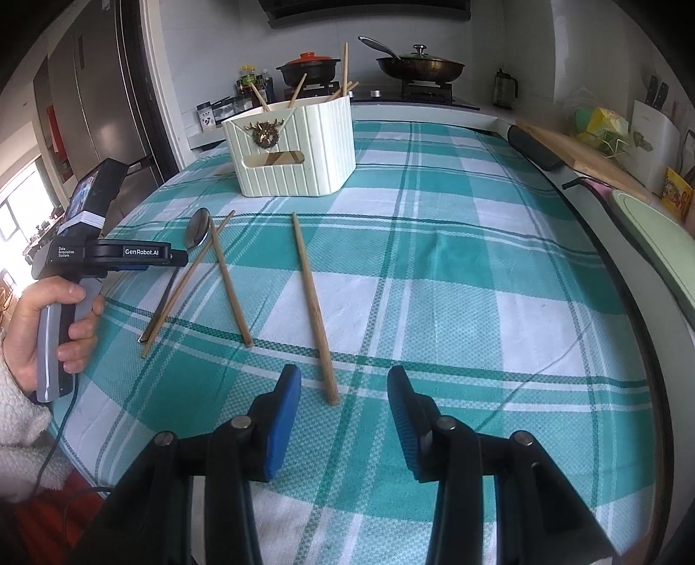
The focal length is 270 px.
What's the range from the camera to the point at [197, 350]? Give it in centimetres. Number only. 18.7
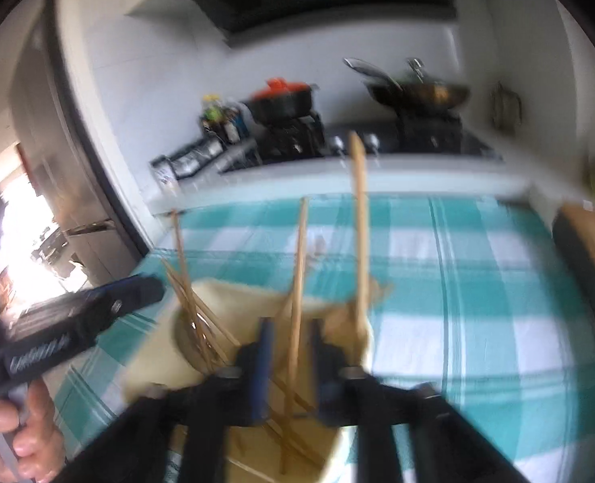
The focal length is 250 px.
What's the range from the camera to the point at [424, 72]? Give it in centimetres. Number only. 51.5
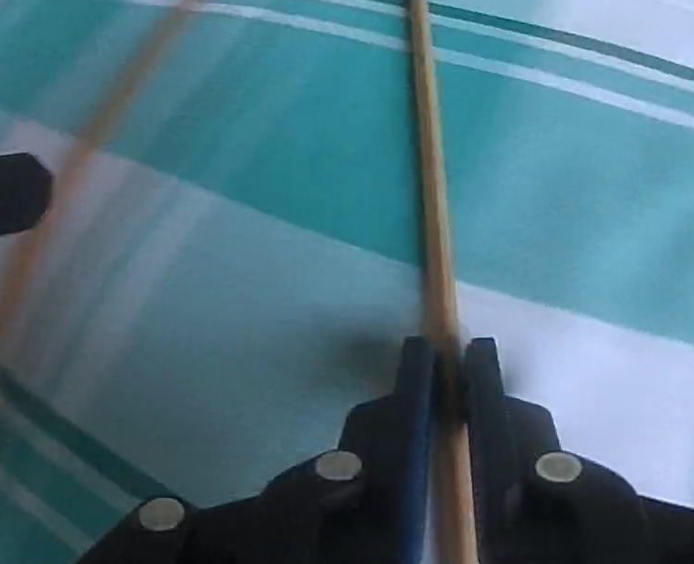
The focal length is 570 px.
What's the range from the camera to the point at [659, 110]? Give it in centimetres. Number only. 14.8
